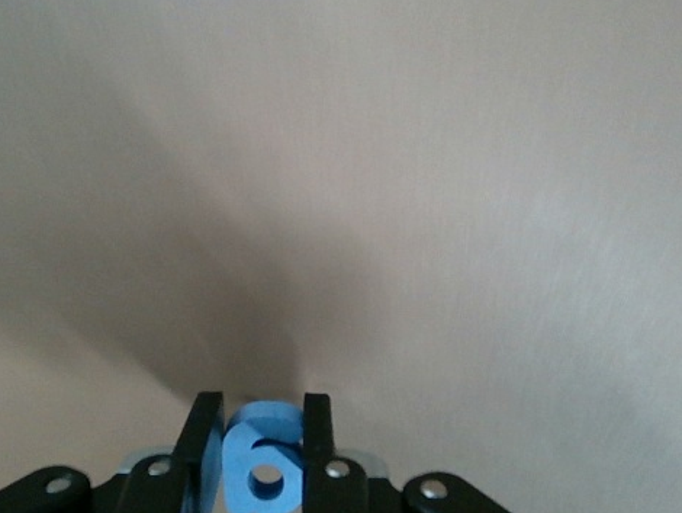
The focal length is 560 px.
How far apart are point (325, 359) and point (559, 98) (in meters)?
0.099

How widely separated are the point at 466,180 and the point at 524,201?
17 millimetres

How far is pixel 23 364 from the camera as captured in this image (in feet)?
0.559

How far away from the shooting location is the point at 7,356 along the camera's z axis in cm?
17.0

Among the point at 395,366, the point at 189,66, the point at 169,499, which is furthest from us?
the point at 395,366

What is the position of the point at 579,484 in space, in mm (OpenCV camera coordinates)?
(75, 72, 187)

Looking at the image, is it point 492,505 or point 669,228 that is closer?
point 492,505

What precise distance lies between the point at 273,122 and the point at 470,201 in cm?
5.9

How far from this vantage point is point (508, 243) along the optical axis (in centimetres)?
16.3

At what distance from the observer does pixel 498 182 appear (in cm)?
15.8

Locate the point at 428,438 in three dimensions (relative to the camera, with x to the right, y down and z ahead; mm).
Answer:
(27, 57, 181)

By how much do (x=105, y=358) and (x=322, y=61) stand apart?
0.110 m

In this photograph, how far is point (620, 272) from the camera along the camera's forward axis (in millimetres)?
167

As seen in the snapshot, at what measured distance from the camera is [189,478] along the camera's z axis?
12.2 cm

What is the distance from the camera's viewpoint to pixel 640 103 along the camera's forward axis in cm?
15.3

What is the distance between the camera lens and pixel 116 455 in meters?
0.180

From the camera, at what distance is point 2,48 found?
14.4 centimetres

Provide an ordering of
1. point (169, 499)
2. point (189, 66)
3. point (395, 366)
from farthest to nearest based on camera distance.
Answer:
point (395, 366) > point (189, 66) > point (169, 499)

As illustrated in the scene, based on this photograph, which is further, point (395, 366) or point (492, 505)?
point (395, 366)

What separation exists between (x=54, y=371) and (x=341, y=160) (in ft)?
0.364

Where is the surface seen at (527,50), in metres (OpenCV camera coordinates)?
(0.049, -0.054, 0.148)

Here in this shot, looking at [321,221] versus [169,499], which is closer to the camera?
[169,499]
